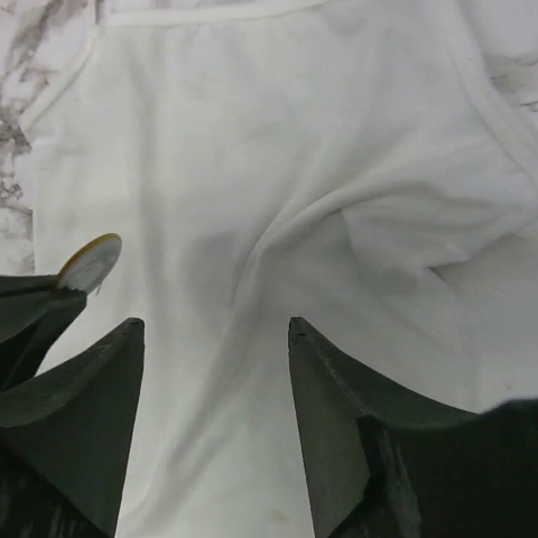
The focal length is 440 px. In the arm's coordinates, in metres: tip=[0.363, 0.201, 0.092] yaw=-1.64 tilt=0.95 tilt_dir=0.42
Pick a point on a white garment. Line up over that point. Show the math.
White garment: at (286, 157)
Going straight down, the gripper lands at: (308, 300)
Offset right in the picture: about -0.010 m
Offset up in the picture: about 0.068 m
Picture right, in the arm's axes = (cos(yaw), sin(yaw)) = (cos(-1.64), sin(-1.64)) = (-0.069, -0.998)
Picture up, in the arm's axes = (-sin(yaw), cos(yaw)) = (0.998, -0.069)
Move = offset right * picture right + offset up * picture up = -0.010 * (-0.069, -0.998) + 0.068 * (0.998, -0.069) = (0.069, 0.005) m
Goal = tip + move = (0.363, 0.201) + (0.069, 0.005) = (0.432, 0.206) m
Distance to move = sqrt(0.069^2 + 0.005^2) = 0.069 m
Lined up before the move (within 0.02 m)? 0.069 >= 0.02, so no
